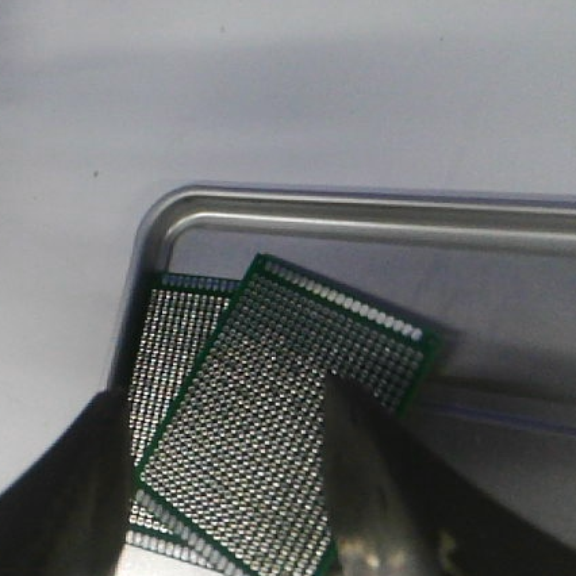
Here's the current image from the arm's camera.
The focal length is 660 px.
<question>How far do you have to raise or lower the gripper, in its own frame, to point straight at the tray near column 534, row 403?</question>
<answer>down 0.023 meters</answer>
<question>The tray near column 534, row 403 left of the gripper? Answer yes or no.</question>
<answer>no</answer>
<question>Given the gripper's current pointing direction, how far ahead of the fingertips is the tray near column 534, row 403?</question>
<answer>around 0.046 meters</answer>
